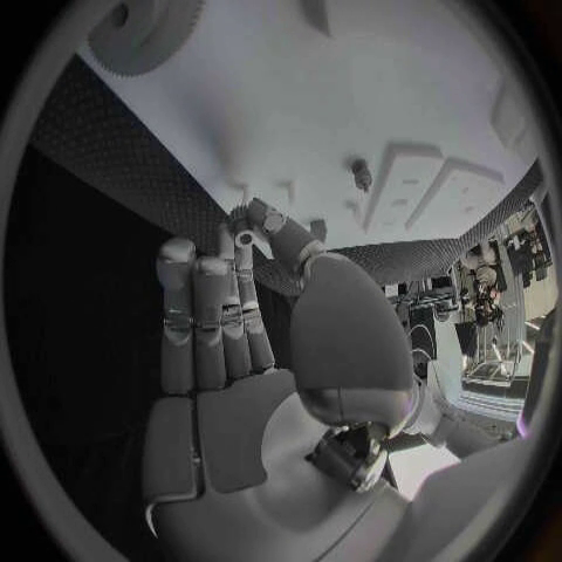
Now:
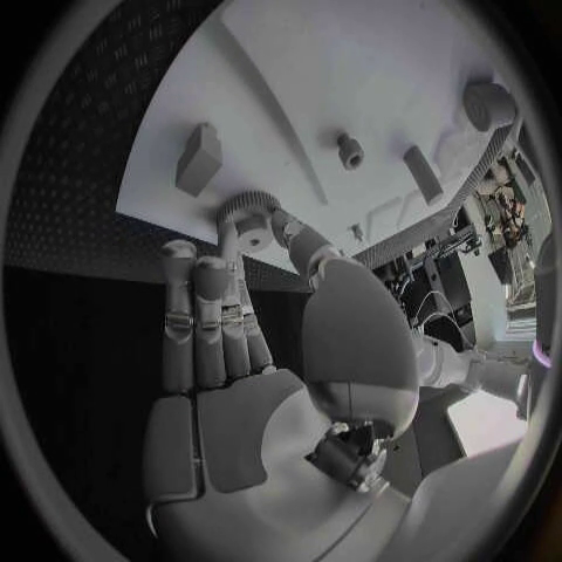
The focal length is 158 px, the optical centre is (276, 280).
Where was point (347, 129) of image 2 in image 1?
moved
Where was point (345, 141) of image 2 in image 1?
moved
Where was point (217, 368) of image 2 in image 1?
on the gripper
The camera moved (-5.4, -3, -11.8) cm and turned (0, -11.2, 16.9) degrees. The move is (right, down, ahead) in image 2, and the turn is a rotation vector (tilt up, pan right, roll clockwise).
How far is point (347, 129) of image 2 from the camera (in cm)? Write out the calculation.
In image 1: it moved, so can't triangulate
Depth by eye ~ 6.8 cm
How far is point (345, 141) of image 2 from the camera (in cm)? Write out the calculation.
In image 1: it moved, so can't triangulate
Depth by eye ~ 6.9 cm
